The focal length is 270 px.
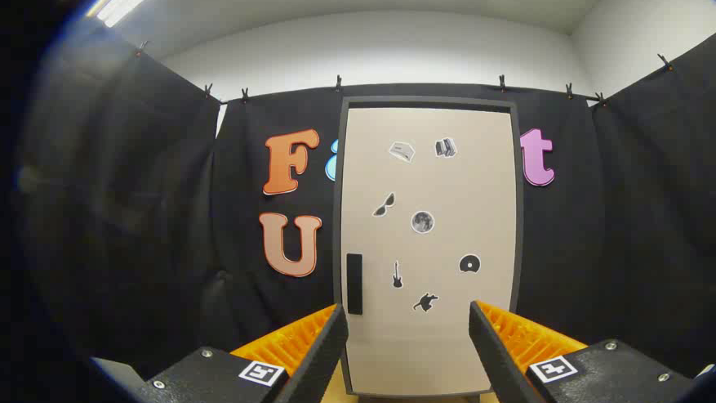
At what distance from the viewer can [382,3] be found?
1.54 m

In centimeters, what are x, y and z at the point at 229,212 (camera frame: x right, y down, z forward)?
(-60.7, 6.3, 115.9)

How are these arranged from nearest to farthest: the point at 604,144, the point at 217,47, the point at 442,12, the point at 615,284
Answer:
the point at 615,284, the point at 604,144, the point at 442,12, the point at 217,47

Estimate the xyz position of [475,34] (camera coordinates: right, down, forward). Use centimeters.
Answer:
(77.1, -138.3, 142.3)

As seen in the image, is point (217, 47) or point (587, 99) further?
point (217, 47)

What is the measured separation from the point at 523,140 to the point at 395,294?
3.129 feet

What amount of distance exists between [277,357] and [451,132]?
498mm

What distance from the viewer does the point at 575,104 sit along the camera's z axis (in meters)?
0.92

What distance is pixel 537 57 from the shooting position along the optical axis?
1312 millimetres

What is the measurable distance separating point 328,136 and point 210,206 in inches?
26.43

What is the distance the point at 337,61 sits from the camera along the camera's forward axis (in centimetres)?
157.3

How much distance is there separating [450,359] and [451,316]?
0.416ft

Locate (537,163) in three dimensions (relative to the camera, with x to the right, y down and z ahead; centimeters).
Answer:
(75.3, -18.4, 94.1)

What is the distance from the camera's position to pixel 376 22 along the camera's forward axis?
157.2 centimetres

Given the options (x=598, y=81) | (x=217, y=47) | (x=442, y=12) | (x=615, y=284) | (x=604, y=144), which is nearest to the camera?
(x=615, y=284)

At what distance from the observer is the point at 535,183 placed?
936 mm

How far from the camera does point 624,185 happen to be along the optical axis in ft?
2.38

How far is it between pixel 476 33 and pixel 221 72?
6.612 feet

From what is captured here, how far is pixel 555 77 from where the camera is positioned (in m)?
1.28

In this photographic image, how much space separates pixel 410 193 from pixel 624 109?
120.9 cm

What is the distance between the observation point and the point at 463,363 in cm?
44.0
